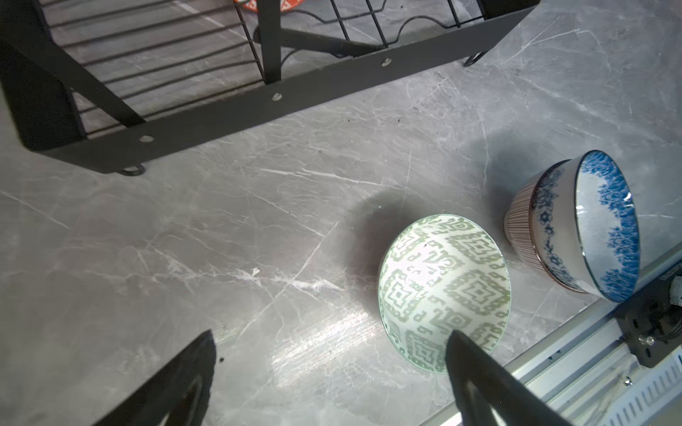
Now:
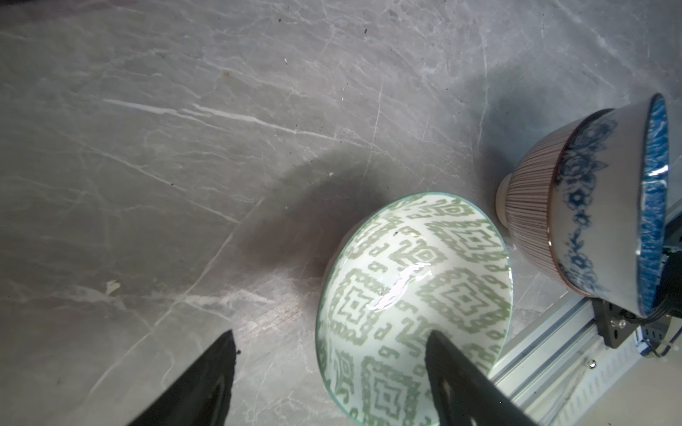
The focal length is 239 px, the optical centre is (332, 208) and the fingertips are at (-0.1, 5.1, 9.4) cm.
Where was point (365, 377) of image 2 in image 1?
[408, 339]
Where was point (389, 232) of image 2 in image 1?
[420, 244]
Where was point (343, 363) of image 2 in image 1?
[393, 328]
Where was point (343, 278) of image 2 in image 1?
[390, 274]
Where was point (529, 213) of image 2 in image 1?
[520, 230]
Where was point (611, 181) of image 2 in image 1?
[560, 205]
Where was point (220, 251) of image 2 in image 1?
[313, 254]
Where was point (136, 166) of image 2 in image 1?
[272, 203]
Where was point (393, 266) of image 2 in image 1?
[425, 270]
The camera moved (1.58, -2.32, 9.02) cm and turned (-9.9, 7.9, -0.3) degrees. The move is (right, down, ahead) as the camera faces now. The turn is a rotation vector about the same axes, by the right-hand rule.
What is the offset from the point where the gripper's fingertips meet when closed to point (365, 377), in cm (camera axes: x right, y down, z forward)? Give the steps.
In image 1: (408, 339)
Lens distortion: small
With the camera's turn undone = (408, 339) rotated by (9.9, -7.9, 0.3) degrees = (368, 287)
Shift in y = 287 - 377 = -90 px
Pixels from centre = 287 - 208 = 79 px
Depth = (focal length * move down - pixels from centre * move ahead) / shift = (239 * (-2.32) - 79 * 9.02) / (-90) = (-554.48 - 712.58) / (-90) = -1267.06 / (-90) = 14.1 cm
Right of the camera ~ 2.0 cm
Down from the camera ~ 9.3 cm
From the fingertips = (right, down, depth) - fingertips = (2.0, 9.3, 14.1) - (-0.1, 5.1, 9.4) = (2.1, 4.2, 4.7) cm
Between the fingers? no
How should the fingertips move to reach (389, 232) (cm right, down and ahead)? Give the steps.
In image 1: (420, 244)
Lens distortion: small
With the camera's turn undone = (420, 244) rotated by (9.9, -7.9, 0.3) degrees = (383, 202)
Shift in y = 202 - 232 = -30 px
Pixels from centre = 202 - 208 = -6 px
Depth = (focal length * move down - pixels from centre * move ahead) / shift = (239 * (-2.32) - (-6) * 9.02) / (-30) = (-554.48 - (-54.12)) / (-30) = -500.36 / (-30) = 16.7 cm
Right of the camera = (x - centre x) * depth / focal length = (389 - 332) * 16.7 / 239 = 4.0 cm
Down from the camera = (y - centre y) * depth / focal length = (232 - 208) * 16.7 / 239 = 1.7 cm
From the fingertips = (right, down, depth) - fingertips = (4.0, 1.7, 16.7) - (-0.1, 5.1, 9.4) = (4.1, -3.4, 7.3) cm
Between the fingers? no
